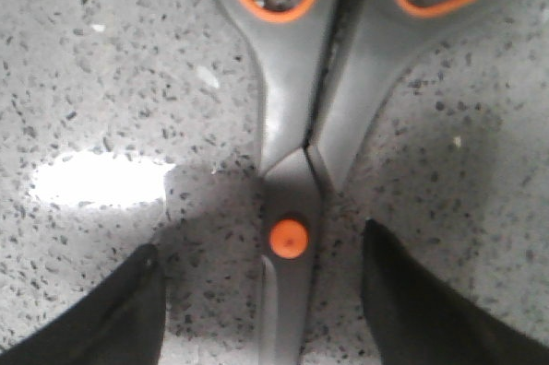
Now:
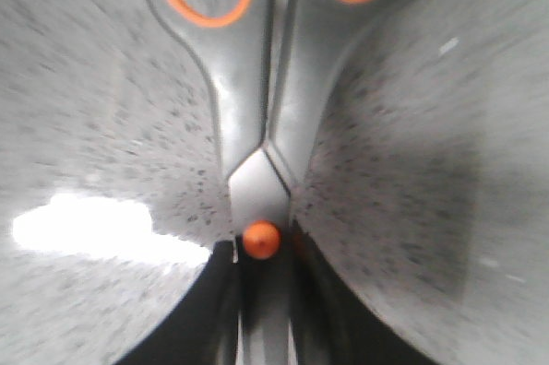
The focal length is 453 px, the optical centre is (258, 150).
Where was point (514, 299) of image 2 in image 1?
out of view
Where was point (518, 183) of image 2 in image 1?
out of view
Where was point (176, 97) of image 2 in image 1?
[147, 87]
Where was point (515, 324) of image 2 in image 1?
out of view
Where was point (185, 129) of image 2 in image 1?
[163, 135]
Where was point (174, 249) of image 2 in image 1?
hidden
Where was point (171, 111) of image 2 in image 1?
[140, 109]
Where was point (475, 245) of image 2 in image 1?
out of view
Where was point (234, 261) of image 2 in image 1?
on the gripper
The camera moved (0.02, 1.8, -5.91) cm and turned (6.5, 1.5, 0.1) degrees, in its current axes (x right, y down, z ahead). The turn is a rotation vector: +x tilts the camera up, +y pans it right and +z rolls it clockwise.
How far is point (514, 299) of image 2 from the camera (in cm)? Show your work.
Match in image 1: out of view, so can't triangulate
Depth by eye ≈ 18.3 cm
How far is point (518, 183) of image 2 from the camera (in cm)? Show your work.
Match in image 1: out of view, so can't triangulate
Depth by eye ≈ 17.9 cm
